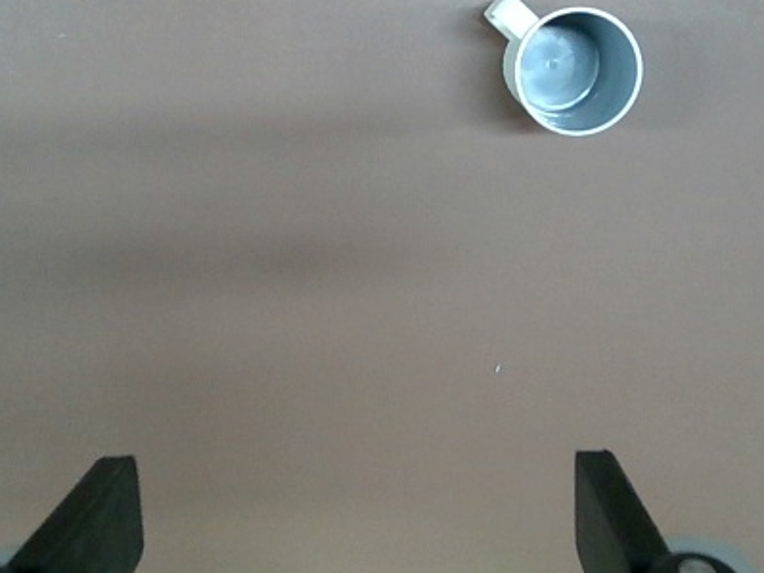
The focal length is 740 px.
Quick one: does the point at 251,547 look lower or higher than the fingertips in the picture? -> Lower.
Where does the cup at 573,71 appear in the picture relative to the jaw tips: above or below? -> Above.
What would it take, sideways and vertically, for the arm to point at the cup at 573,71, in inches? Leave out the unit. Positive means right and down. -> [+5, -4]
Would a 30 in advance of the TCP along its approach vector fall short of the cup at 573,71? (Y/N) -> N.
